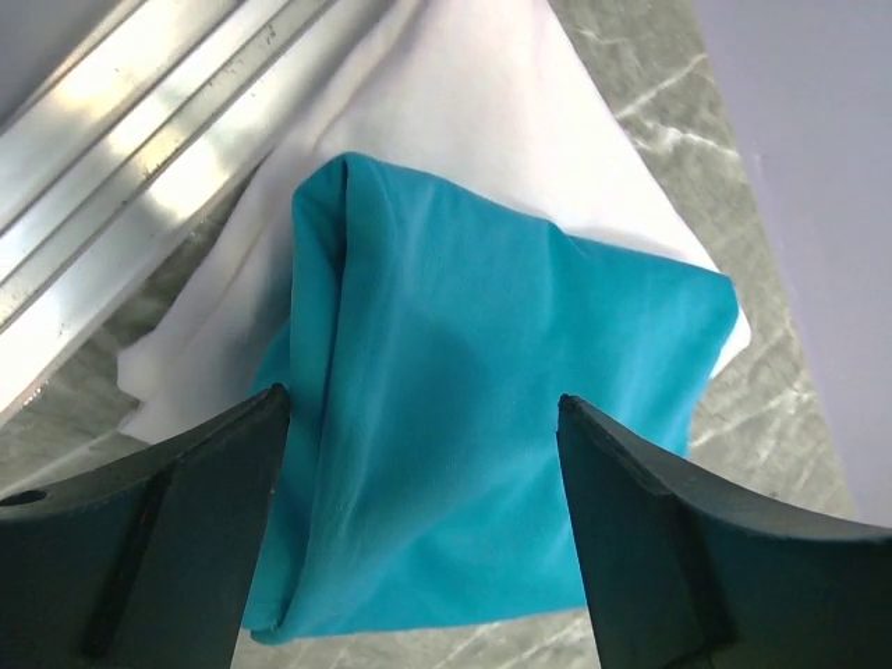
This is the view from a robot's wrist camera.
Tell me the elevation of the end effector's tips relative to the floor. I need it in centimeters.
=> I'd estimate 8.2 cm.
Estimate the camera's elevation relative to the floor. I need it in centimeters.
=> It's 20.0 cm up.
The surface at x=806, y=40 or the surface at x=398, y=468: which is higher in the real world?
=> The surface at x=398, y=468 is higher.
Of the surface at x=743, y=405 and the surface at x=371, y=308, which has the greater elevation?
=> It's the surface at x=371, y=308.
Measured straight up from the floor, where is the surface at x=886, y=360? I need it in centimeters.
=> It's 5.7 cm up.
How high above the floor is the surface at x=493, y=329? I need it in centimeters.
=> It's 5.2 cm up.
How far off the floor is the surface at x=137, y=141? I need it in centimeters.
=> Its height is 0.0 cm.
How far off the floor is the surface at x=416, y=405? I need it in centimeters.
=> It's 6.3 cm up.
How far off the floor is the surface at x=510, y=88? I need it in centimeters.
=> Its height is 1.9 cm.
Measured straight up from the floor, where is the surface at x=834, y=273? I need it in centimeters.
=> Its height is 3.3 cm.
